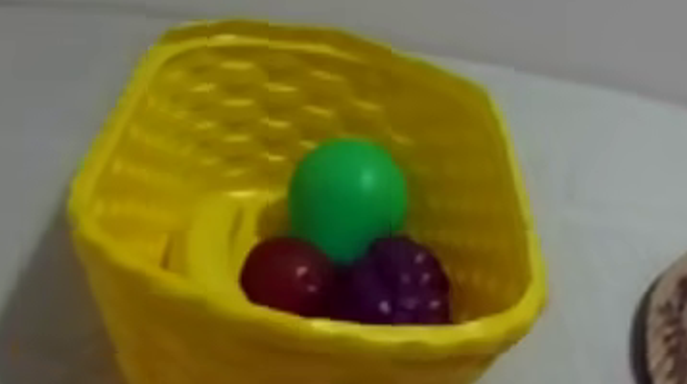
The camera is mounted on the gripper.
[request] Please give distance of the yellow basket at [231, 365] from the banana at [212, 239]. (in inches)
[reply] The distance is about 6.1 inches.
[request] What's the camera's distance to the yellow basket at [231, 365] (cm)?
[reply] The yellow basket at [231, 365] sits about 23.8 centimeters away.
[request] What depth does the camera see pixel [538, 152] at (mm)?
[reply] About 549 millimeters from the camera.
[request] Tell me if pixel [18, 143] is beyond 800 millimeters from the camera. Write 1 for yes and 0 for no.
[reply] 0
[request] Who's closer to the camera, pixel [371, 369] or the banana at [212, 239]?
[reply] Pixel [371, 369] is in front.
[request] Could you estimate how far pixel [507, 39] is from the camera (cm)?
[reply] Pixel [507, 39] sits about 65.4 centimeters away.
